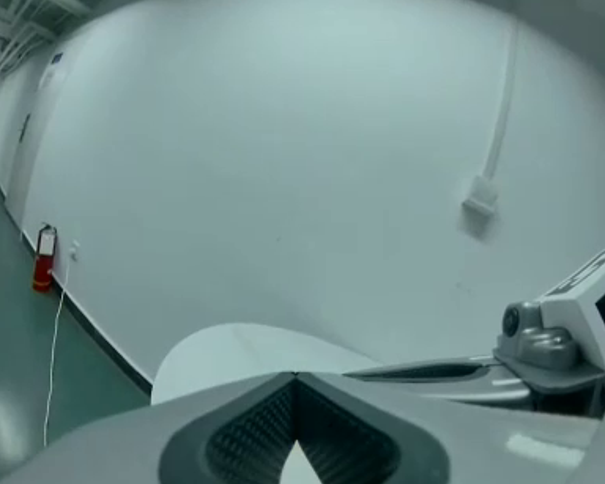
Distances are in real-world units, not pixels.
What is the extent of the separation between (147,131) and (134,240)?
1.676ft

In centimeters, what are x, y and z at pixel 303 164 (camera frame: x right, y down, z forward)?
(0.4, -25.0, 75.2)

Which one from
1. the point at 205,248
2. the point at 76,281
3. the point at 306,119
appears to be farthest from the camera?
the point at 76,281

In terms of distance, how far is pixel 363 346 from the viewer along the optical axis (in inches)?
27.22

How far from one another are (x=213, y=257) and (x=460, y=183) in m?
0.85

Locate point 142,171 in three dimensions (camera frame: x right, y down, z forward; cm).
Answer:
(-71.6, -33.1, 93.2)

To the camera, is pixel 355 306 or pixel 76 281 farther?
pixel 76 281

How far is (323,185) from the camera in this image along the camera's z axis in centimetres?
73.6

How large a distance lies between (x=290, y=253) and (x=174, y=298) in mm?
528

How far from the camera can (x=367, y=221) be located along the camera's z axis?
0.70m

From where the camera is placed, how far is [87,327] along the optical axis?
101.8 centimetres

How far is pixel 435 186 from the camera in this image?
65.5cm

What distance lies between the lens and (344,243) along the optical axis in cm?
71.7

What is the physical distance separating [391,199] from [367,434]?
0.70 meters

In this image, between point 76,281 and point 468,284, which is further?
point 76,281

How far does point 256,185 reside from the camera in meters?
0.79

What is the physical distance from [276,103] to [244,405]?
89.9 centimetres

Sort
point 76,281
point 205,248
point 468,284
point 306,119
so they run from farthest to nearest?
1. point 76,281
2. point 205,248
3. point 306,119
4. point 468,284

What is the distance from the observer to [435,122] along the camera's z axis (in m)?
0.65

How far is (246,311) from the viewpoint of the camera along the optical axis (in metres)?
0.79

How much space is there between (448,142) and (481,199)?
0.655 ft

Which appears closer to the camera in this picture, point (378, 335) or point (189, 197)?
point (378, 335)

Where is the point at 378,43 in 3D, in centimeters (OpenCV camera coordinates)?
(27.4, -70.3, 69.5)
